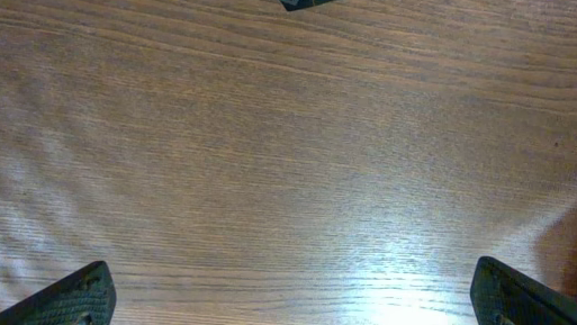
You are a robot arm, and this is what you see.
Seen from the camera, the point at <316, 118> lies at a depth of 0.217 m.
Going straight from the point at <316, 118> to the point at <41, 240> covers 0.191 m.
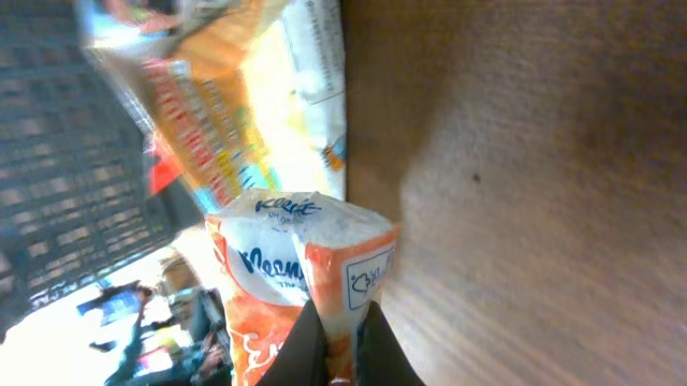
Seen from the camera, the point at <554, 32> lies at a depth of 0.082 m.
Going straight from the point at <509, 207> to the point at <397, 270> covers 0.073 m.
